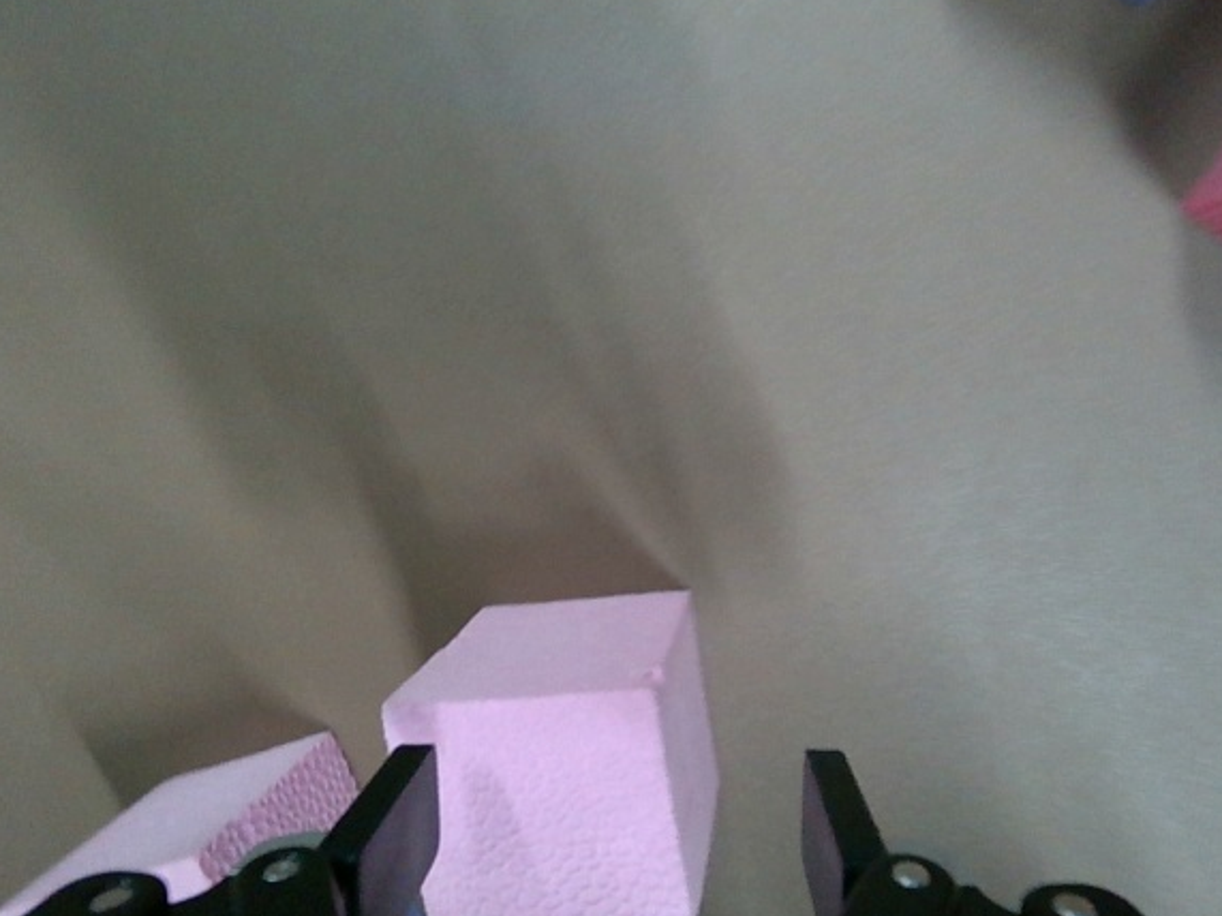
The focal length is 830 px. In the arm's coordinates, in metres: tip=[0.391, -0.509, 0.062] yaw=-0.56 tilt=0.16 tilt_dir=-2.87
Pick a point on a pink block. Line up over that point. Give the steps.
Pink block: at (563, 711)
Where the gripper would land: (621, 803)
Gap right in the picture ≈ -0.011 m
Gap up in the picture ≈ 0.019 m
Picture right, in the arm's axes = (cos(yaw), sin(yaw)) = (cos(-0.56), sin(-0.56)) = (0.847, -0.531)
Picture up, in the arm's axes = (-sin(yaw), cos(yaw)) = (0.531, 0.847)
Move = gap right · picture right + gap up · picture up = -0.011 · (0.847, -0.531) + 0.019 · (0.531, 0.847) = (0.001, 0.022) m
Goal = tip + move = (0.391, -0.509) + (0.001, 0.022) = (0.392, -0.487) m
Length of the move = √(0.001² + 0.022²) = 0.022 m
Lined up to begin with (within 0.02 m)? 0.022 ≥ 0.02, so no
